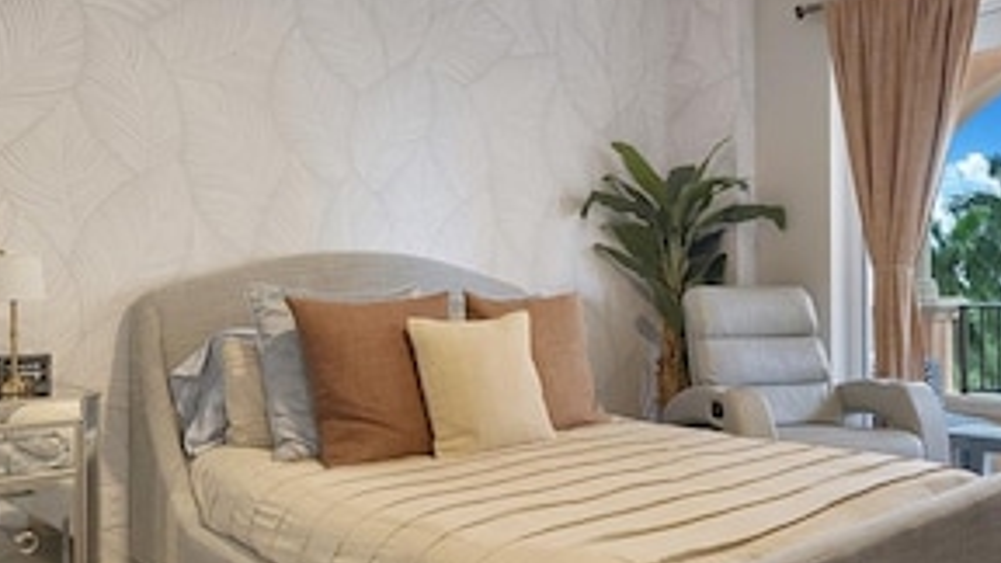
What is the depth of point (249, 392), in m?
2.568
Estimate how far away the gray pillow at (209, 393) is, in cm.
261.2
